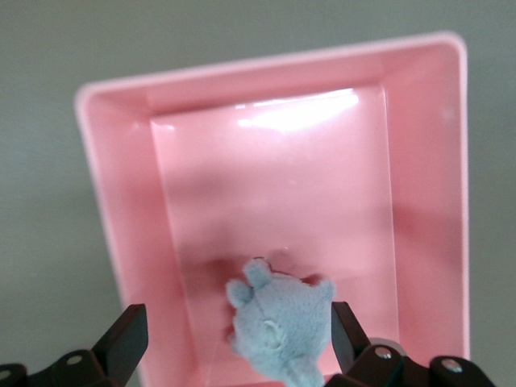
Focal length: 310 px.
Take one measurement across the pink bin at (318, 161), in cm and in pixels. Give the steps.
Physical span ≈ 24.2 cm
Edges: (109, 244), (467, 194)
Span in pixels = sqrt((467 - 109)^2 + (244 - 194)^2) = 361 px
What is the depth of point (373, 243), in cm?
31.1
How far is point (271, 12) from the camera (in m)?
0.27
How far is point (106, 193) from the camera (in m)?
0.21
